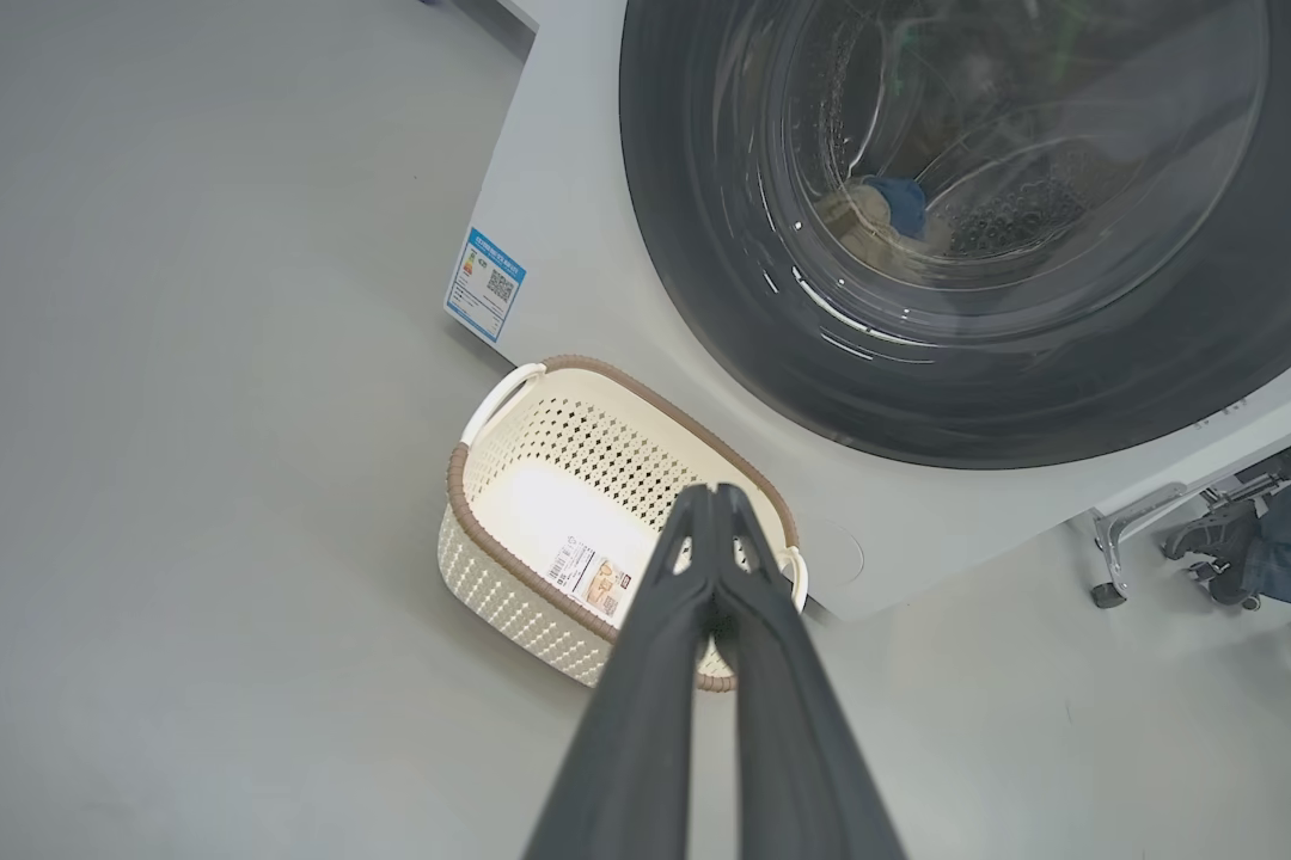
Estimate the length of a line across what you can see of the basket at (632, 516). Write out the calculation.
Actual size ≈ 24.2 cm
Edges: (532, 653), (700, 425)
Apparent size = √((700 - 532)² + (653 - 425)²) = 283 px
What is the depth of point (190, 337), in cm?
48.1
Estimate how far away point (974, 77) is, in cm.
39.9
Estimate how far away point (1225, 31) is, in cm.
30.7
